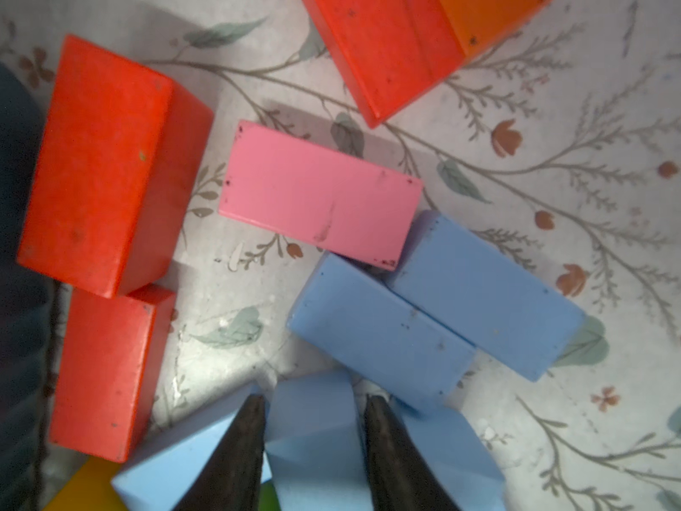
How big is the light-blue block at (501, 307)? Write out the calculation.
True span ≈ 6.3 cm
Endpoints: (406, 244), (563, 349)
Span in the image = sqrt((563 - 406)^2 + (349 - 244)^2) = 189 px
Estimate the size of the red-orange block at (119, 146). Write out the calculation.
True span ≈ 5.9 cm
Endpoints: (77, 287), (143, 66)
Span in the image = sqrt((143 - 77)^2 + (287 - 66)^2) = 231 px
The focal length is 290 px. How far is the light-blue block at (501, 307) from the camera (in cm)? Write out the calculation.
Distance from the camera = focal length * true span / span in the image = 290 * 6.3 / 189 = 9.7 cm
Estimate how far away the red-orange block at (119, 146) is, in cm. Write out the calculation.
Distance from the camera = focal length * true span / span in the image = 290 * 5.9 / 231 = 7.4 cm
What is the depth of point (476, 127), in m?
0.101
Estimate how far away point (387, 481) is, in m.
0.065
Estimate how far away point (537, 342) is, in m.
0.097
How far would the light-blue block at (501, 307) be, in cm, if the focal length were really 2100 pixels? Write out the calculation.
Distance from the camera = focal length * true span / span in the image = 2100 * 6.3 / 189 = 70.0 cm
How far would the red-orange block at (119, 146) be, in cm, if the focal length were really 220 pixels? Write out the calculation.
Distance from the camera = focal length * true span / span in the image = 220 * 5.9 / 231 = 5.6 cm
